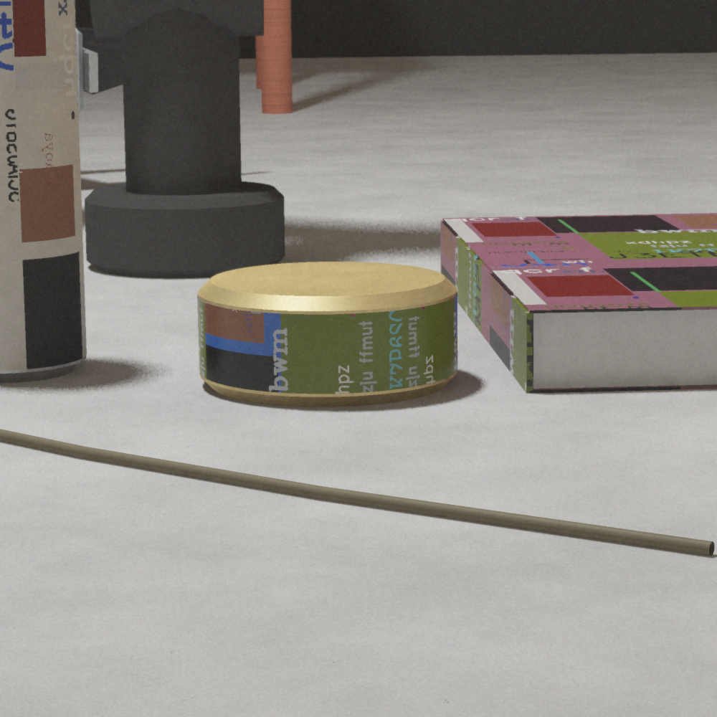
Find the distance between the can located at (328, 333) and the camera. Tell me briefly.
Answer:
Maybe 65.9 cm.
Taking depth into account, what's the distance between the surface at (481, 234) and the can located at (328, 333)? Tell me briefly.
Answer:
Close to 22.1 cm.
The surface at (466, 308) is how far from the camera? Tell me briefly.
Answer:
83.9 cm, roughly.
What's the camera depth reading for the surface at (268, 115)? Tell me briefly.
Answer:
Roughly 192.9 cm from the viewpoint.
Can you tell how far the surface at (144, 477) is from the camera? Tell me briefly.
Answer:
The depth is 57.9 cm.
